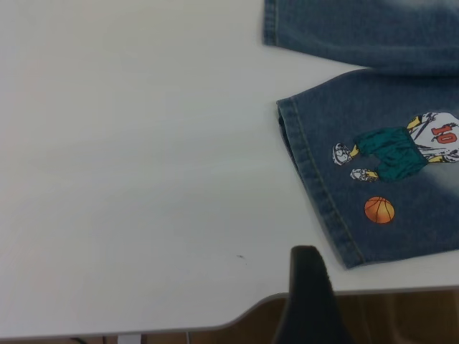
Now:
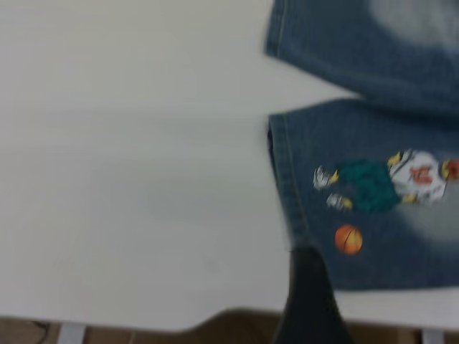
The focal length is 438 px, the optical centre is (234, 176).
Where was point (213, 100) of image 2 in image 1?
[221, 97]
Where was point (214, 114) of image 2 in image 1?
[224, 110]
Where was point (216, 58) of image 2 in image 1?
[217, 56]
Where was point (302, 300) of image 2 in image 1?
on the gripper
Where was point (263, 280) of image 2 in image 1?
hidden
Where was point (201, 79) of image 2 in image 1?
[206, 79]
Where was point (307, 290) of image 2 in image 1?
on the gripper
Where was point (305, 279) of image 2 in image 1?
on the gripper
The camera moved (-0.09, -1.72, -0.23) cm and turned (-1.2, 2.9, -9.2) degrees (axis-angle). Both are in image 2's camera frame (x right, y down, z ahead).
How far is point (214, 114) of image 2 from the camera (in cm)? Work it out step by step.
Same point in image 1: (224, 110)
Lens distortion: small
Without the rotation = (224, 110) rotated by (1.2, -2.9, 9.2) degrees = (213, 98)
Parallax in y = 98 − 114 = -16 px
Pixels from centre = 98 − 176 = -78 px
Depth = (focal length × move down − pixels from centre × move ahead) ÷ parallax = (438 × (-1.72) − (-78) × (-0.23)) ÷ (-16) = (-753.36 − 17.94) ÷ (-16) = -771.3 ÷ (-16) = 48.2 cm
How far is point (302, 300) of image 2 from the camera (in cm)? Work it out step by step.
Same point in image 1: it moves with the camera, so can't triangulate
Depth by eye ≈ 9.5 cm
